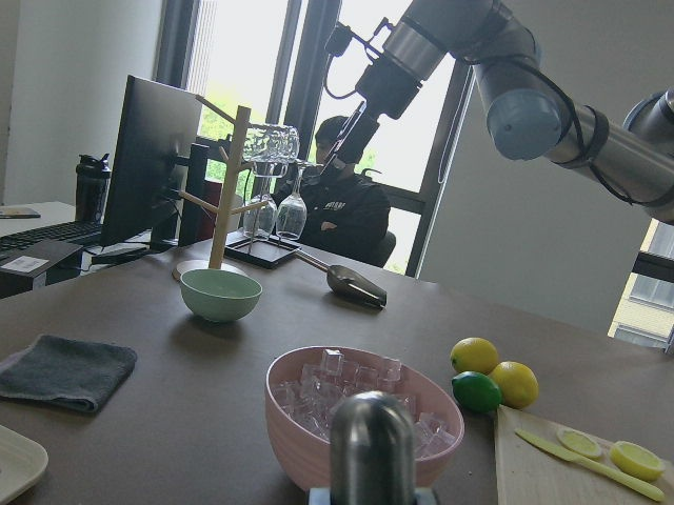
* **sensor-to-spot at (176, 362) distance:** 64.4 centimeters
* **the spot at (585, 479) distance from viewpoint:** 57.7 centimeters
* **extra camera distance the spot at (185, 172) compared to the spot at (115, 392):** 74.4 centimeters
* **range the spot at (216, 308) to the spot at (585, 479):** 54.2 centimeters
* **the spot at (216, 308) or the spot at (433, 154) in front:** the spot at (216, 308)
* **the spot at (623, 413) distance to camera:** 82.1 centimeters
